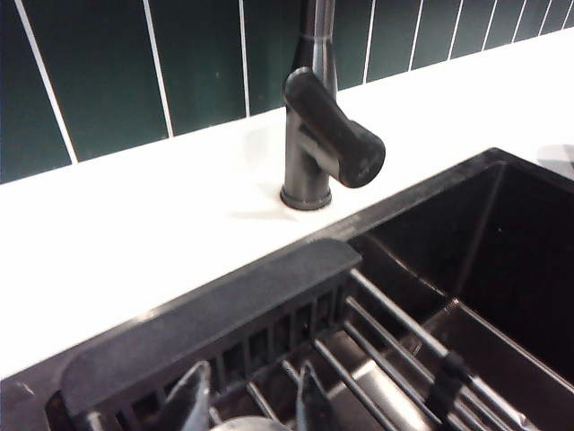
Compared with the jaws, the faucet at x=314, y=152 is off to the right.
In the photo, the dark slatted rack at x=214, y=314 is found to the left of the gripper.
The faucet at x=314, y=152 lies ahead of the gripper tips, along the gripper axis, by 9.2 inches.
